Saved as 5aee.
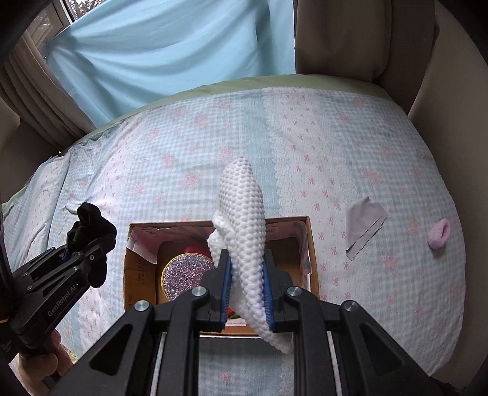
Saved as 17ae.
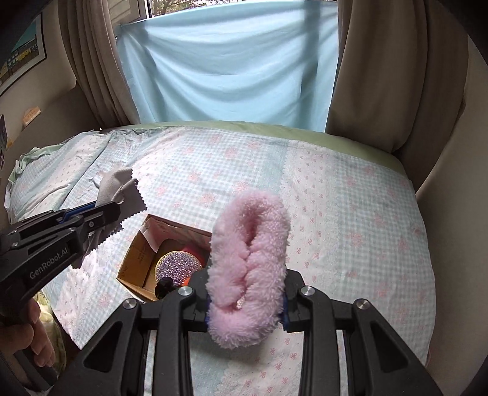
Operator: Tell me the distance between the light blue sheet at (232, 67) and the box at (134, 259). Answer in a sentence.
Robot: The real-world distance between the light blue sheet at (232, 67) and the box at (134, 259) is approximately 918 millimetres.
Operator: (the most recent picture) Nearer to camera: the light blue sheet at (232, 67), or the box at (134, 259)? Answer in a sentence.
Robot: Measured from the camera, the closer of the light blue sheet at (232, 67) and the box at (134, 259) is the box.
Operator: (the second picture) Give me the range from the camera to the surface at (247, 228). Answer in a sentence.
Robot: The camera's distance to the surface at (247, 228) comes out to 90 millimetres.
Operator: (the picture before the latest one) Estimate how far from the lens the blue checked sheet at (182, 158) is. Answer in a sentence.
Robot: The camera's distance to the blue checked sheet at (182, 158) comes out to 457 millimetres.
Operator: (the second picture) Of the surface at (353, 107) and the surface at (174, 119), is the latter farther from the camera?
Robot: yes
